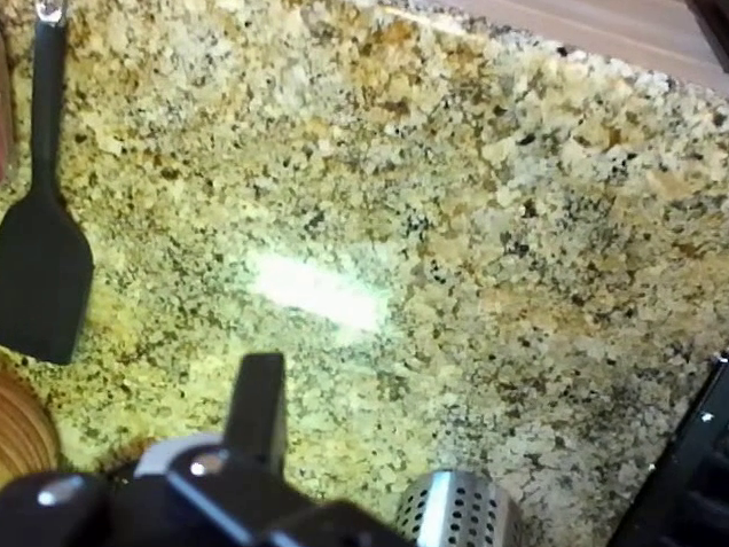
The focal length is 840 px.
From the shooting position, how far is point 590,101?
0.61 metres

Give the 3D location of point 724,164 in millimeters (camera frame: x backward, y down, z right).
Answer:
(-606, -77, 257)

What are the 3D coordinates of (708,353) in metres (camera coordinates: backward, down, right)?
(-0.671, 0.065, 0.275)

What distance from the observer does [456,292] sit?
0.70 metres

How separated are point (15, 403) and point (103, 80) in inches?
13.54

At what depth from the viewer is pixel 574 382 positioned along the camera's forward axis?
0.71m

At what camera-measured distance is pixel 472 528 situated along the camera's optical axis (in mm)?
723

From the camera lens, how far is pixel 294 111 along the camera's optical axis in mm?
655

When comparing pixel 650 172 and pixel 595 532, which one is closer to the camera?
pixel 650 172

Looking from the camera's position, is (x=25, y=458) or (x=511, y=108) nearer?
(x=511, y=108)

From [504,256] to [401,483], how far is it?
0.26m

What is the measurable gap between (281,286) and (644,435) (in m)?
0.34

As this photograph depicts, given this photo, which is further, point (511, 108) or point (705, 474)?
point (705, 474)

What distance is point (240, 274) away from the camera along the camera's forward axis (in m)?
0.73

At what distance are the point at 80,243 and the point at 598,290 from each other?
0.45 meters

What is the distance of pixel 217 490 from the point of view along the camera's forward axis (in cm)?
10.9

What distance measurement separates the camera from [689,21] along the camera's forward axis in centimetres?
96.3

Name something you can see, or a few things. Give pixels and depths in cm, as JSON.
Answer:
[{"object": "spatula", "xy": [44, 271], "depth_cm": 76.1}]
